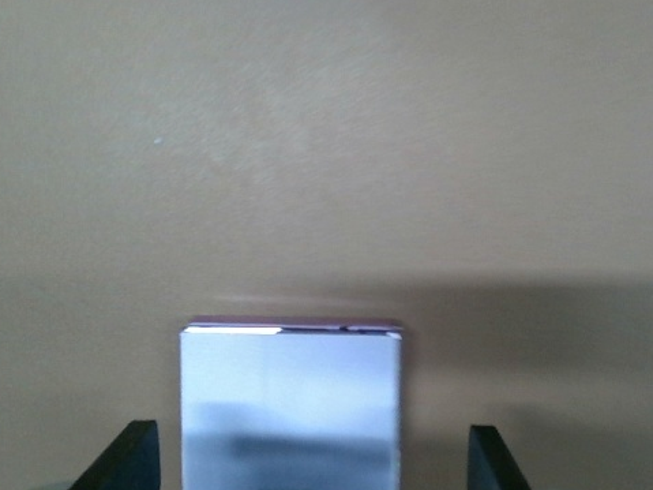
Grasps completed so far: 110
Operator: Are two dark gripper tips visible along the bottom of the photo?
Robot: Yes, there is a dark tip on each side at the bottom.
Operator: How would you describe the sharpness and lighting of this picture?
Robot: The picture is soft and grainy, with dim, uneven lighting.
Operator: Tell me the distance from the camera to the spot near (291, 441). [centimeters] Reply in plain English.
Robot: That's 18.2cm.
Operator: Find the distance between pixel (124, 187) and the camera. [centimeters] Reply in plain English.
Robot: Around 20.2cm.
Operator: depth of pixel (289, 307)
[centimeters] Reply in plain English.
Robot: Depth: 19.5cm.
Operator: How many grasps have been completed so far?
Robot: 110 grasps
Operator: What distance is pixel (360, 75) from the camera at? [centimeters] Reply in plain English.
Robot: Looks like 18.7cm.
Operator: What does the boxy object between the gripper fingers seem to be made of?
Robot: It seems to be made of smooth, shiny material, possibly metal or glossy plastic.
